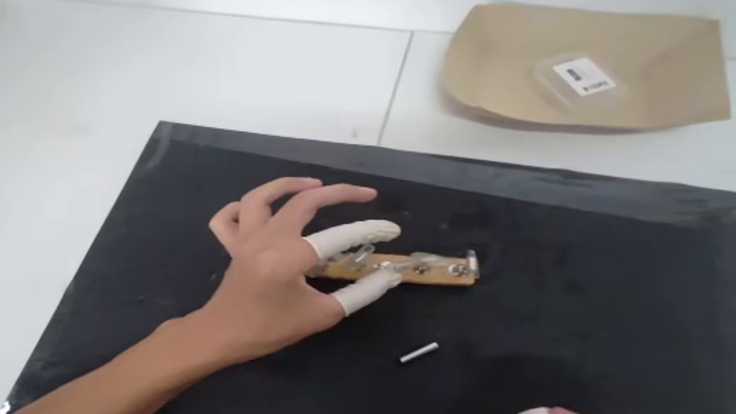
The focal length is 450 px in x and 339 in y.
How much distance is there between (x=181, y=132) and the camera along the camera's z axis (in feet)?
1.172

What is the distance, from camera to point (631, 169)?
1.177 ft

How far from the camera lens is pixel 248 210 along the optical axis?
10.11 inches

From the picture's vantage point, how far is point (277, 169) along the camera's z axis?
1.138 feet

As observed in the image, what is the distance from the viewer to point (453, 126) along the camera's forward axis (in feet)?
1.224

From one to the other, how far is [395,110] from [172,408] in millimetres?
326

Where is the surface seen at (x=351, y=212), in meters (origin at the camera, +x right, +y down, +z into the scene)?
(-0.014, 0.006, 0.321)

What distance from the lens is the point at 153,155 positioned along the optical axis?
0.343 meters

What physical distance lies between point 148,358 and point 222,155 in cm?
20.6

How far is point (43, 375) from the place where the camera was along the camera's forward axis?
0.250 meters

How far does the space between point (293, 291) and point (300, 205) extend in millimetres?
65

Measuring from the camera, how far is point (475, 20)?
0.378 meters

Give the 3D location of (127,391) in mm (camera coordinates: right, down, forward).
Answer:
(-124, 126, 206)

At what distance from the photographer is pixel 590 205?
0.344 metres

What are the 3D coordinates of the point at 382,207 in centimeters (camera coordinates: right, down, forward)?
(0.8, 0.2, 32.7)

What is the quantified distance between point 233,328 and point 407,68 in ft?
1.023

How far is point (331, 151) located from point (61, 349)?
266mm
